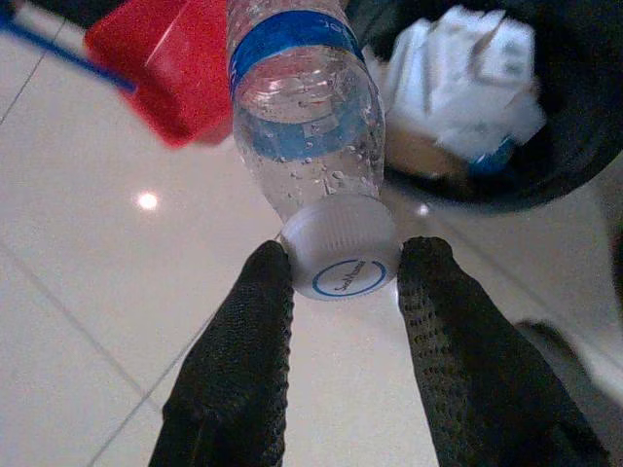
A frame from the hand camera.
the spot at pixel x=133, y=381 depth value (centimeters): 69.6
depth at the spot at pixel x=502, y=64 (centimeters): 39.2
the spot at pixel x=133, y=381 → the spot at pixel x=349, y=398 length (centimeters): 38.5
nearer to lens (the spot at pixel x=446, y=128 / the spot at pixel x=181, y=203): spot at pixel x=446, y=128
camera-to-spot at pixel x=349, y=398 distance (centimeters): 59.6
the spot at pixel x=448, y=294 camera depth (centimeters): 7.2
